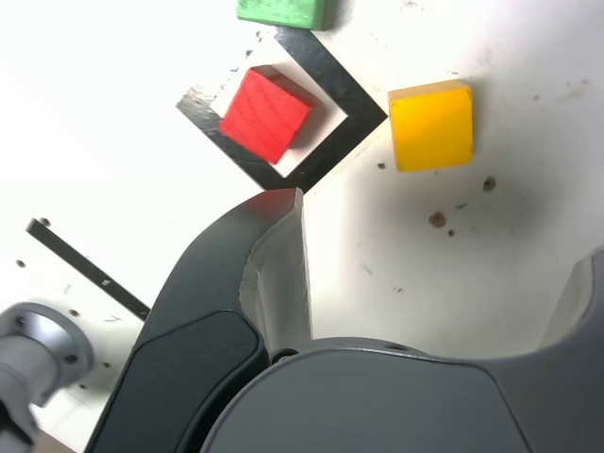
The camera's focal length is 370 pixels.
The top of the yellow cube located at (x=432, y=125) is 4.2 cm above the table.
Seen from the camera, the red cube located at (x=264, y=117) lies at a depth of 20.7 cm.
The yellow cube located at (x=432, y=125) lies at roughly 19.2 cm from the camera.
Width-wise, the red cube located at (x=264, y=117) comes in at 4.0 cm.
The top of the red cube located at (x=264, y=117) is 4.0 cm above the table.
